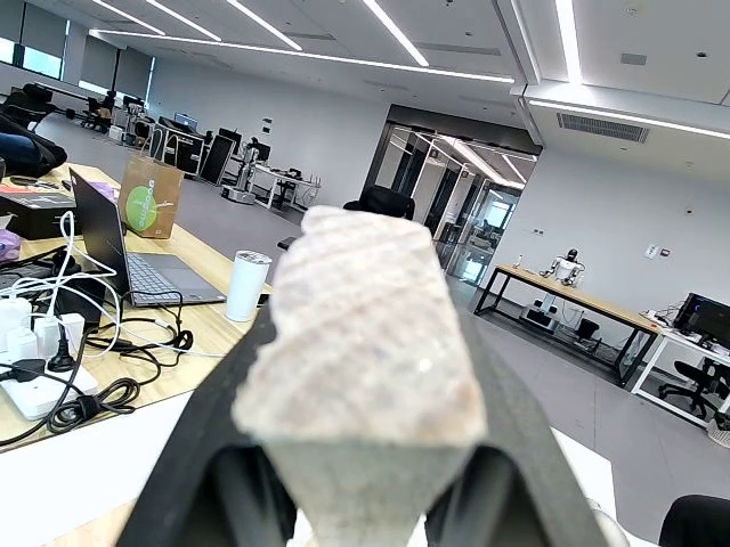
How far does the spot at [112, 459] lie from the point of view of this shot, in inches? Looks like 17.3in.
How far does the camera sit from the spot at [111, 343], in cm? Around 60.7cm.
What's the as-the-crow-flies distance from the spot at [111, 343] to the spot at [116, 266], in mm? It's about 232mm.
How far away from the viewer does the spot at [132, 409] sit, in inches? Depth: 20.5in.
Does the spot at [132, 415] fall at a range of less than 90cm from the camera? Yes
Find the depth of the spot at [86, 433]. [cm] About 45.9cm from the camera.
